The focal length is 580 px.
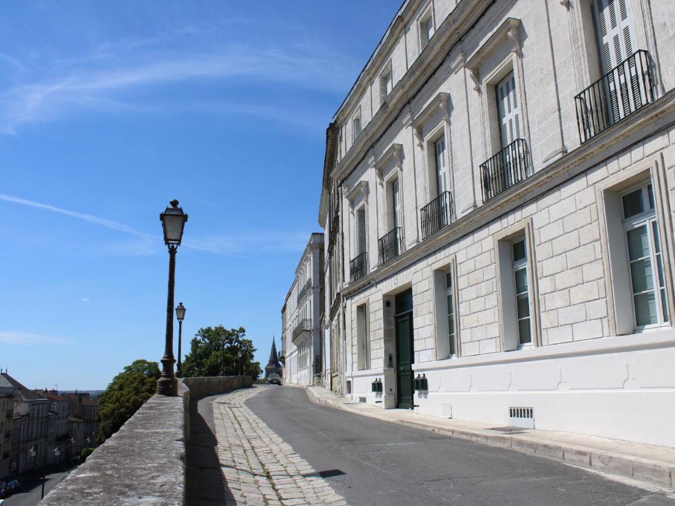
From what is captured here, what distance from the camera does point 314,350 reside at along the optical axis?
52427 millimetres

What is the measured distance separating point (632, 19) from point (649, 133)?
203 centimetres

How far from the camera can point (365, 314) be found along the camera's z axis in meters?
20.1

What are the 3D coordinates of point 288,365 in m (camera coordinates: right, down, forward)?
(-6.67, 15.41, 79.15)

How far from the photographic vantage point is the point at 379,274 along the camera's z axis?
1838 cm

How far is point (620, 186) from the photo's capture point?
330 inches

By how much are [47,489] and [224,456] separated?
83.1 metres

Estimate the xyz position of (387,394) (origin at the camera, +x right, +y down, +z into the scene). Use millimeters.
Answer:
(1485, 4216, 17067)

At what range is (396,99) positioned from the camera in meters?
17.1

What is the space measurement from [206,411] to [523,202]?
31.9 ft

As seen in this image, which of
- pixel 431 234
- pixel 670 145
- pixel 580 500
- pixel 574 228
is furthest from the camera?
pixel 431 234

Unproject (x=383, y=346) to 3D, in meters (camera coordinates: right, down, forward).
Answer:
(1.41, 2.88, 17.63)

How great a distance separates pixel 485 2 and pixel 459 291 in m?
6.34

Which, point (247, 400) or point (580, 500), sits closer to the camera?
point (580, 500)

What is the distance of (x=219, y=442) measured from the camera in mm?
9157

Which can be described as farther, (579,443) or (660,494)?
(579,443)

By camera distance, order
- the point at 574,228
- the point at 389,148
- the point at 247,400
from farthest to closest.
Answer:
the point at 247,400 → the point at 389,148 → the point at 574,228

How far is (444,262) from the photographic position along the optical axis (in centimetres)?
1384

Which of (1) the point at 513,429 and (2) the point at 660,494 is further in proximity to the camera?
(1) the point at 513,429

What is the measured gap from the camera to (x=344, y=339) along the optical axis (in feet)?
77.1

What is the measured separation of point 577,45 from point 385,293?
994 centimetres

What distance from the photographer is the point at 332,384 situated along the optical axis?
96.8 ft

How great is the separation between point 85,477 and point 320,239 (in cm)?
4869
